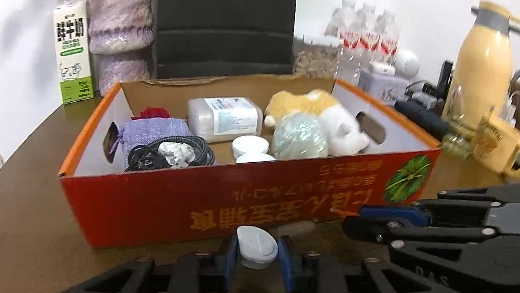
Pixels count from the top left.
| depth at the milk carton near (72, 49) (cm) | 40.6 |
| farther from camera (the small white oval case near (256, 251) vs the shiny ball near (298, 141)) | shiny ball |
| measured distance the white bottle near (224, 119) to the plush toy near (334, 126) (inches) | 5.1 |
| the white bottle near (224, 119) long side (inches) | 3.6 |
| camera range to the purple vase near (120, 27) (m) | 0.390 |
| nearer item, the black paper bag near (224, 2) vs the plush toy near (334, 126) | plush toy |
